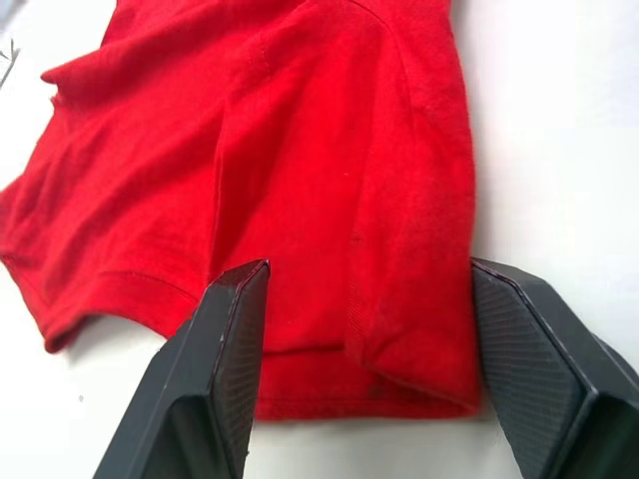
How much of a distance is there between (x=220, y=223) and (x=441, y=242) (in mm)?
76

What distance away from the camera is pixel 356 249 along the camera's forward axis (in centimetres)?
9.7

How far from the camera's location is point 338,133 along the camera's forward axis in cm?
12.1

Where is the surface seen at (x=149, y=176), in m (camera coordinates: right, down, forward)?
(-0.071, -0.026, 0.162)

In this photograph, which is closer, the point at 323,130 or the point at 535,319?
the point at 535,319

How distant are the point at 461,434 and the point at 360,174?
7.0 centimetres

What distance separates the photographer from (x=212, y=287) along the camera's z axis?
76 millimetres

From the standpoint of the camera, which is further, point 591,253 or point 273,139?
point 273,139

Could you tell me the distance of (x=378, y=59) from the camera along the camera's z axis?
0.118 metres

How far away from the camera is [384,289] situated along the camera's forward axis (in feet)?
0.276

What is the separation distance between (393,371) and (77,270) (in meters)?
0.158

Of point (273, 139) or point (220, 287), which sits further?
point (273, 139)

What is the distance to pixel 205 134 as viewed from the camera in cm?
15.2

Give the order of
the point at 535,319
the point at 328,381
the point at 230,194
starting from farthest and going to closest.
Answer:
1. the point at 230,194
2. the point at 328,381
3. the point at 535,319

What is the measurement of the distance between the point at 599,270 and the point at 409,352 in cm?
4.8

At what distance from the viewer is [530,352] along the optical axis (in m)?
0.066

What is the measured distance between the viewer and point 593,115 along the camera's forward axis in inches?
3.89

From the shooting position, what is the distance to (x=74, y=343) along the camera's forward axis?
19.5cm

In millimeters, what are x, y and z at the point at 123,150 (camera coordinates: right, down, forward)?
(-95, -43, 188)

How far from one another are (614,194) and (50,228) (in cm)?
23.9

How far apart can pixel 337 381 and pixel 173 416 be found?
4.4 cm

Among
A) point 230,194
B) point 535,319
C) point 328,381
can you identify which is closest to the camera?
point 535,319

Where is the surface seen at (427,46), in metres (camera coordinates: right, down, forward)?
(0.029, -0.052, 0.105)
